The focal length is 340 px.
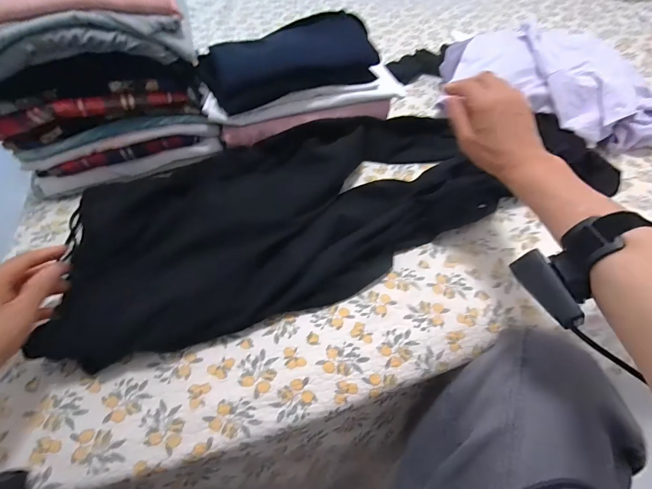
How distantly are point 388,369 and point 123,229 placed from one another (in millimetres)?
368

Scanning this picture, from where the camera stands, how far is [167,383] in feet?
1.150

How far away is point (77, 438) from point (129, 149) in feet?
1.287

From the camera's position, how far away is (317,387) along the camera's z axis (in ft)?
1.174

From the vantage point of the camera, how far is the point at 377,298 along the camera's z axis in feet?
1.345

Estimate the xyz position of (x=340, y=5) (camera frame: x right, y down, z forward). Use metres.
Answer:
(0.048, -0.779, 1.098)

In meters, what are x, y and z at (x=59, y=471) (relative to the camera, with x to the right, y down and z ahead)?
(-0.240, 0.205, 0.304)

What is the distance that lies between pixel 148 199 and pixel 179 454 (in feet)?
1.077

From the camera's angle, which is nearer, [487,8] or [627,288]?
[627,288]

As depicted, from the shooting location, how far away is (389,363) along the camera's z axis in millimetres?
375

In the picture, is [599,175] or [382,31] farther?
[382,31]

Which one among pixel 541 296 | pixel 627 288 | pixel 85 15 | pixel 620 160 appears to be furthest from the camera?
pixel 620 160

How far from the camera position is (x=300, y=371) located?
0.363 metres

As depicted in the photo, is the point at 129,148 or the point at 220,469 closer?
the point at 220,469

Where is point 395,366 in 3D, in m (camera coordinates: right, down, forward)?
(0.077, 0.136, 0.375)

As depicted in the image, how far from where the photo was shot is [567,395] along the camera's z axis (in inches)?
12.43

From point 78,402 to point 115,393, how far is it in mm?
33

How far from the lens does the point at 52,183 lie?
19.95 inches

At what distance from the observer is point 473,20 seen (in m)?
0.994

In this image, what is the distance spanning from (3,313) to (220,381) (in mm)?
197

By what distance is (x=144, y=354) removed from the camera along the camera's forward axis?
362 millimetres

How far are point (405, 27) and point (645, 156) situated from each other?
0.698 meters

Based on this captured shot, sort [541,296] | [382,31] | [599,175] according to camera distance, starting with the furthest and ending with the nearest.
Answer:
1. [382,31]
2. [599,175]
3. [541,296]
